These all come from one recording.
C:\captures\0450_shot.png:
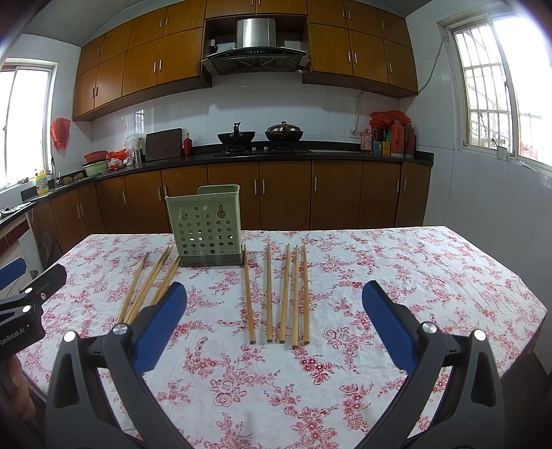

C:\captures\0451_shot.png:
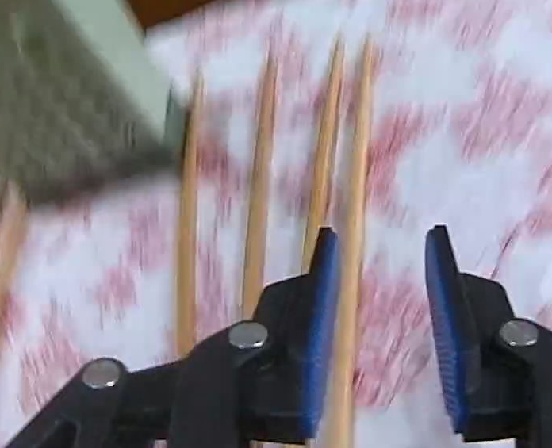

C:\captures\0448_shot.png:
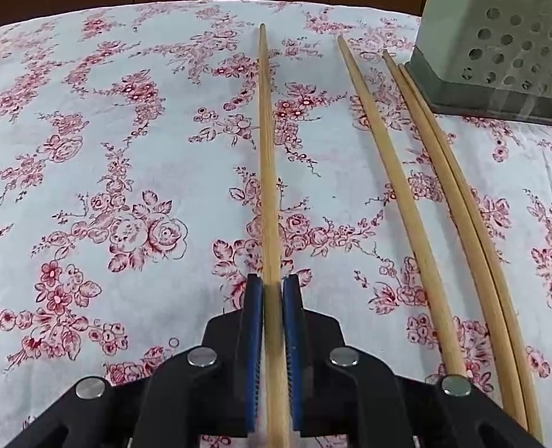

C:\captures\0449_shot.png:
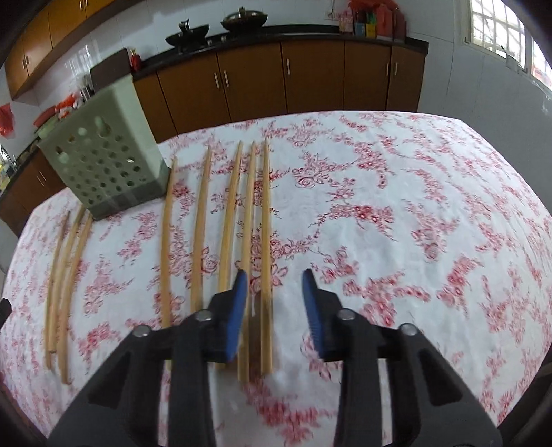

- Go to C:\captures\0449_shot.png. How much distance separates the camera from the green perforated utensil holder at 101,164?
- 6.5 in
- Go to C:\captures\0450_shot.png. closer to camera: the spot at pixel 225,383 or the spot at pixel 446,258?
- the spot at pixel 225,383
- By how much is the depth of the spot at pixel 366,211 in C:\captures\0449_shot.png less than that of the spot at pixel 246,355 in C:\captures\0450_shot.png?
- 1.2 in
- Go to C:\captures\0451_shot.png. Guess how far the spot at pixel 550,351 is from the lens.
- 2.8 in
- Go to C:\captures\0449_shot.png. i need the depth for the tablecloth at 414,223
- 6.5 in
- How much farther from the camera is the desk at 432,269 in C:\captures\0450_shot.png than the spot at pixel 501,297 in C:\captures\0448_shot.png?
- 8.7 in
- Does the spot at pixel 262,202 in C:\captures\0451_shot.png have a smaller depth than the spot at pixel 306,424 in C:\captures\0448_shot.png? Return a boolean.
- false
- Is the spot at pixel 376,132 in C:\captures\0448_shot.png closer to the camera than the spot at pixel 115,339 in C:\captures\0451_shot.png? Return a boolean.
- true
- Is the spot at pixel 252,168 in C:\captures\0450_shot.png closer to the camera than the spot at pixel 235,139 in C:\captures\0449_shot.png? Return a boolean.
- false
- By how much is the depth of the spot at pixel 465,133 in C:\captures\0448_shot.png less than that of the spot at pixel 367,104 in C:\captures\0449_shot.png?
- 43.0 in
